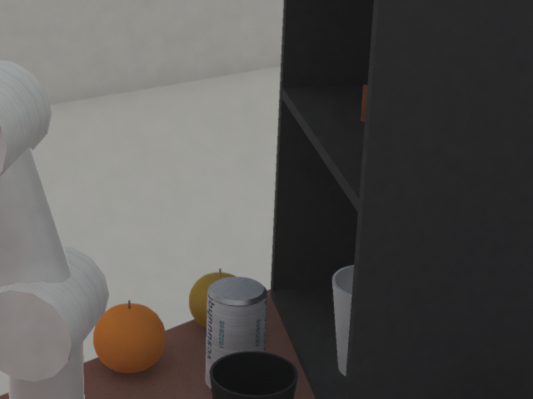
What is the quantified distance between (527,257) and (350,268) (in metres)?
0.254

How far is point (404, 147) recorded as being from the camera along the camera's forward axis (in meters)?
1.111

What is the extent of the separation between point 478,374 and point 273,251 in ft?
1.305

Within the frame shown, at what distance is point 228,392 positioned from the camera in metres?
1.156

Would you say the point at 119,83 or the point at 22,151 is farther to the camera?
the point at 119,83

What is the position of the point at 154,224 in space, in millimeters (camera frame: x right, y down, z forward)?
(-360, 82, 3876)

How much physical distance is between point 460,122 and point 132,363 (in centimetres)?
48.0

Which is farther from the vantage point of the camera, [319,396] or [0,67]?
[319,396]

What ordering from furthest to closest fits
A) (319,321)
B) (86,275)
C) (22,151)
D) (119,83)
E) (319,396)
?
1. (119,83)
2. (319,321)
3. (319,396)
4. (86,275)
5. (22,151)

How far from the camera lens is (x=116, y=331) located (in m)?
1.346

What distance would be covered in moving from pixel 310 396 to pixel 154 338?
18.7 centimetres

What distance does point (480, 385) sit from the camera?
1.232 metres

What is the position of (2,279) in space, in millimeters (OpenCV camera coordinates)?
(-234, 71, 1070)

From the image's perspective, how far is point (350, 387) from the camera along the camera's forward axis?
120.2cm

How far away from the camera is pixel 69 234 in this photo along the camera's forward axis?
377.9 centimetres

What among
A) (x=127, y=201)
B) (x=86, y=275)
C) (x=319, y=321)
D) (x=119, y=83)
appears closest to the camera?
(x=86, y=275)

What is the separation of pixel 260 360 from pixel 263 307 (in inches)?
3.92

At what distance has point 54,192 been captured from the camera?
13.427 ft

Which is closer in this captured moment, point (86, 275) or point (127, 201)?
point (86, 275)

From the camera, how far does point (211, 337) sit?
4.350ft

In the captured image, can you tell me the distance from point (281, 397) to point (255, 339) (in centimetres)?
16.6

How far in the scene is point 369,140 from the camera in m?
1.102

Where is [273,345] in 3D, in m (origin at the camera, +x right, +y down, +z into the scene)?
(0.009, 0.177, 1.458)
